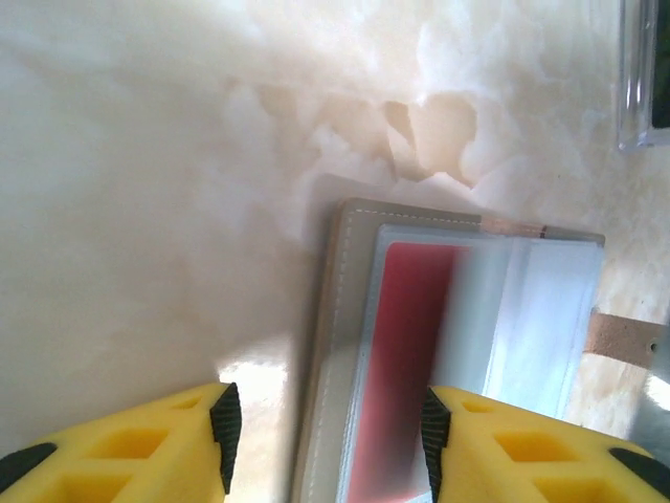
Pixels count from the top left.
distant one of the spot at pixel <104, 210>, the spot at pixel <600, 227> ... The spot at pixel <600, 227>.
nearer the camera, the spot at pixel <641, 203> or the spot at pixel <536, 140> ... The spot at pixel <536, 140>.
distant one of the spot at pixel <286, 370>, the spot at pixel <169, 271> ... The spot at pixel <286, 370>.
